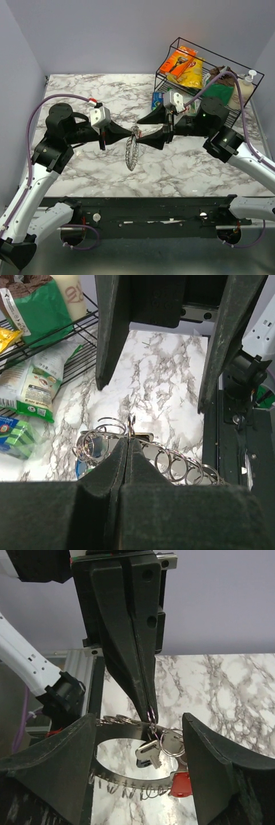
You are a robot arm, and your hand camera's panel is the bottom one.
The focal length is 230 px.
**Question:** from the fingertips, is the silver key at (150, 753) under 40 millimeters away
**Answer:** no

